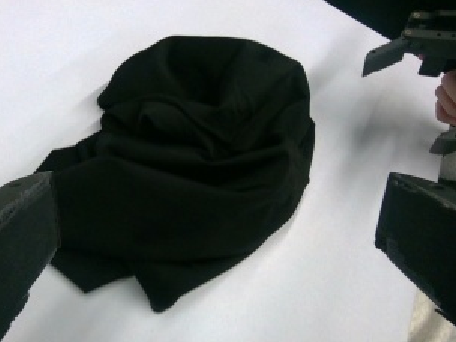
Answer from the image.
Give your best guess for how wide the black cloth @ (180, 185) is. approx. 21.1 cm
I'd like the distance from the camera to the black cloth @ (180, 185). approx. 20.2 cm
